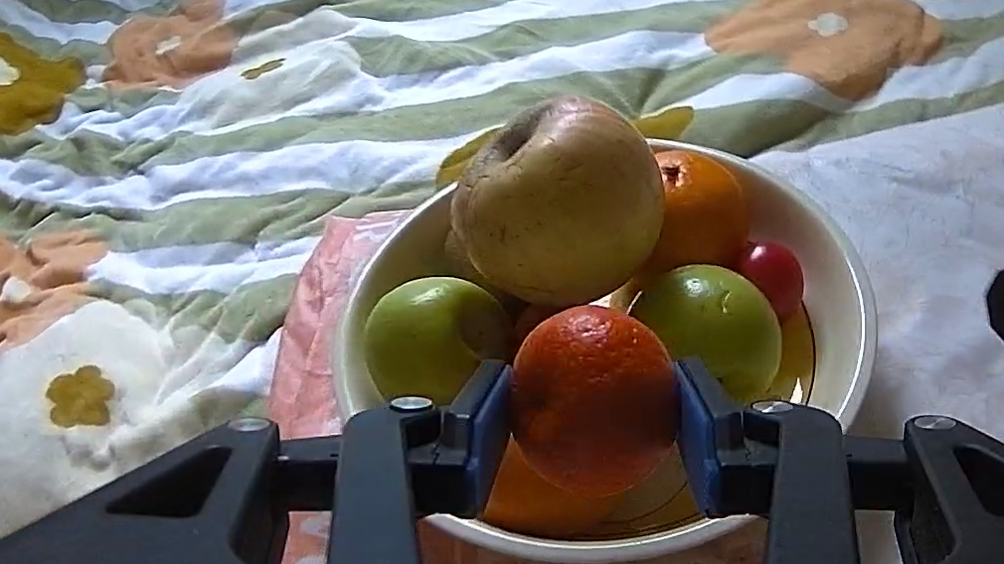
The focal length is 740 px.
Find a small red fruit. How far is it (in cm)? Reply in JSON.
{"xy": [773, 275], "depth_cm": 27.4}
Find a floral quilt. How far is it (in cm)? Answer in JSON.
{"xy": [311, 74], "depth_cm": 87.6}
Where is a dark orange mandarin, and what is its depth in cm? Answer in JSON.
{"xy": [594, 394], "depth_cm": 13.2}
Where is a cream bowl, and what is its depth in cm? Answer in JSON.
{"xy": [848, 305], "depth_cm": 26.1}
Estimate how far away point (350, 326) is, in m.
0.27
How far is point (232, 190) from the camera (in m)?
0.74
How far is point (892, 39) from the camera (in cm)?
81.1
